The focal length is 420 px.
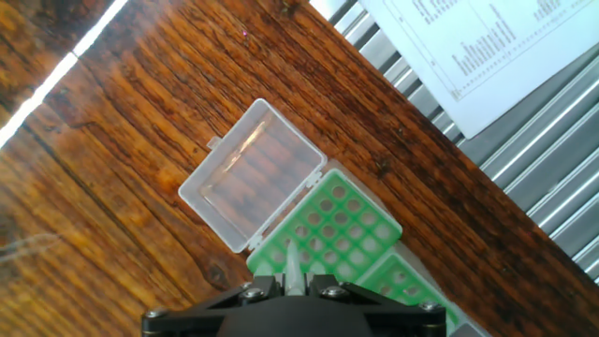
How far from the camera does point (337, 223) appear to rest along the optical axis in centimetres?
37.7

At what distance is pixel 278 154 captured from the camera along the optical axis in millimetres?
502

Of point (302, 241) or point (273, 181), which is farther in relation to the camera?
point (273, 181)

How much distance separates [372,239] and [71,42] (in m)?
0.42

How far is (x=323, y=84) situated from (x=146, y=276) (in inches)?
13.02

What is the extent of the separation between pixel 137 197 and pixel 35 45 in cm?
21.8

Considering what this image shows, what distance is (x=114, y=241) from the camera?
0.54 metres

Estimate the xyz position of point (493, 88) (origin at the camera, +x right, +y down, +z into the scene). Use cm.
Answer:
(21.7, -8.6, 48.2)

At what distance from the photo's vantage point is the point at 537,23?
0.47 meters

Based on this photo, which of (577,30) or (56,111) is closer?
(577,30)

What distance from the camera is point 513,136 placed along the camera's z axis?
491 mm

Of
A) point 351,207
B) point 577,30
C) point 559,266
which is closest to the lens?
point 351,207

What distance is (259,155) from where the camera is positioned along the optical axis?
0.50 m

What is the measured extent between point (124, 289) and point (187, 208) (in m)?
0.14

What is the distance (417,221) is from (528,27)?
0.25 meters

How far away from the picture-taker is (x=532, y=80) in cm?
47.8

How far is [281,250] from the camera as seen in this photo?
383 millimetres

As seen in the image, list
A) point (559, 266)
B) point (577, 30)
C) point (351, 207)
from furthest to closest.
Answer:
point (559, 266) > point (577, 30) > point (351, 207)

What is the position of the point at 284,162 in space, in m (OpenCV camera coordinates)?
(-0.022, -0.003, 0.504)

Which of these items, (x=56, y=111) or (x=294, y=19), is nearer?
(x=294, y=19)

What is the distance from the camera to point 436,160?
0.50 meters

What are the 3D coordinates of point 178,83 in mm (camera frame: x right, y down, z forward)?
(-149, -97, 506)

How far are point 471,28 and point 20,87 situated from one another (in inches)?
21.25
